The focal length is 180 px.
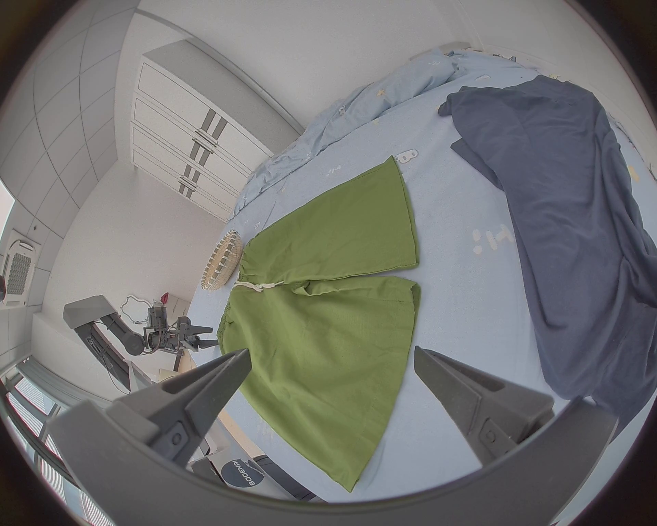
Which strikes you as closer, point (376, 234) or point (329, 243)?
point (376, 234)

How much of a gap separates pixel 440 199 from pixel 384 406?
0.28m

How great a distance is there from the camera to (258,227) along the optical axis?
2.253ft

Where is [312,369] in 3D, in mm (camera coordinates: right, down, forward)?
(-20, 145, 221)

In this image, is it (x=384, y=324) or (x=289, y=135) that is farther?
(x=289, y=135)

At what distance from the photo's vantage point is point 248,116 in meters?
1.10

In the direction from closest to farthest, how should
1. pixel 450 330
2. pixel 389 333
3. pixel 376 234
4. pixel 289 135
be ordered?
pixel 450 330, pixel 389 333, pixel 376 234, pixel 289 135

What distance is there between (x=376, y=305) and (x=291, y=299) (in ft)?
0.52

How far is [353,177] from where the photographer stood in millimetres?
397

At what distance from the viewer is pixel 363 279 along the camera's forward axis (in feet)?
0.78

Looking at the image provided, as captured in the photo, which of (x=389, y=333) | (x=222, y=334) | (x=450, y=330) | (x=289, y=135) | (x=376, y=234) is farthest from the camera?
(x=289, y=135)

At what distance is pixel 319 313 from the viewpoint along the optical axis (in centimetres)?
26.8

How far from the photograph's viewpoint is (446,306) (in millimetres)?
166

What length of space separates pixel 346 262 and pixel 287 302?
12.4 centimetres

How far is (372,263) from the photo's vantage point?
0.789ft

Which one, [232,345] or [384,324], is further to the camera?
[232,345]

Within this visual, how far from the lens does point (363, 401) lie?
16.3cm

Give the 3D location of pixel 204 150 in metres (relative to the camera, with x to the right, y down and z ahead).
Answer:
(-1.126, -1.035, 1.253)

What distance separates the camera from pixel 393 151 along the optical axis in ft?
1.12

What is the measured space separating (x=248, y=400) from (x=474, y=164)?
0.54 metres

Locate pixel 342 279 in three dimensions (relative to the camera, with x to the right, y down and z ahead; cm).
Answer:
(2.2, 2.3, 25.3)

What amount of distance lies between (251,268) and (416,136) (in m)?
0.52

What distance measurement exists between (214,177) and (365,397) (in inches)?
84.58
